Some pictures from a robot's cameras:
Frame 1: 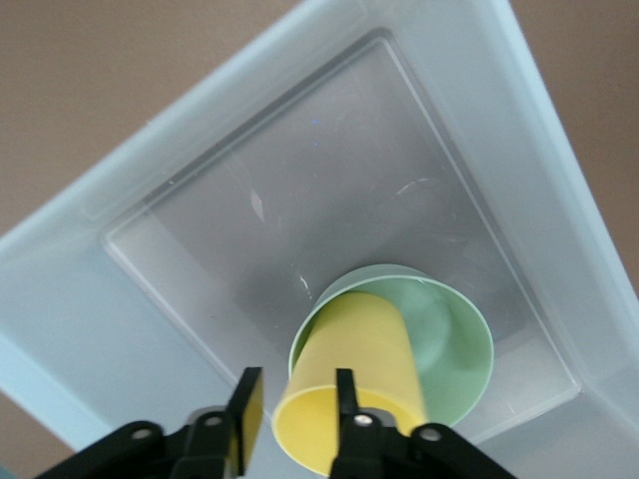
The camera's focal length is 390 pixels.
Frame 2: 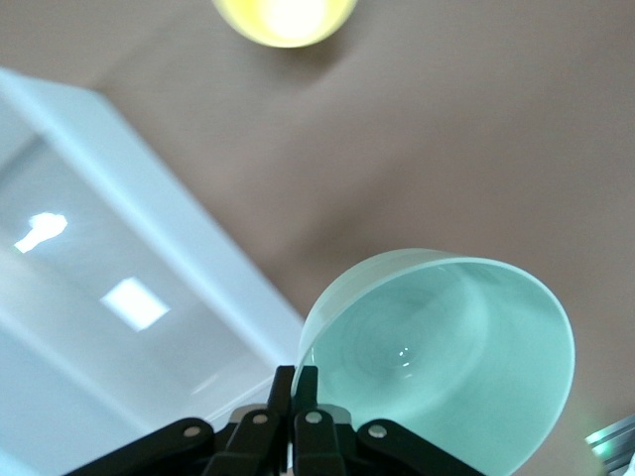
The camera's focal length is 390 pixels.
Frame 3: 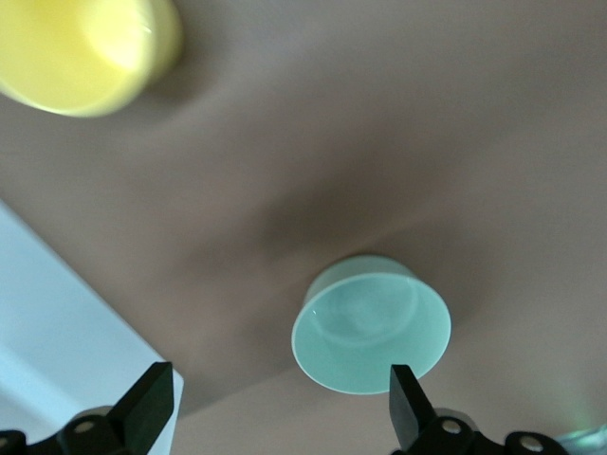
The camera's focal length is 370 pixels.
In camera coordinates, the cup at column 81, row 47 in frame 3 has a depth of 8.2 inches.
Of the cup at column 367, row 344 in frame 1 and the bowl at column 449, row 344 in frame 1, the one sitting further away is the bowl.
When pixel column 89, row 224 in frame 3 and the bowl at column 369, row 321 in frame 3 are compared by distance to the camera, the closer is pixel column 89, row 224 in frame 3.
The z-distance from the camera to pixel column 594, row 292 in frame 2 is 14.5 inches.
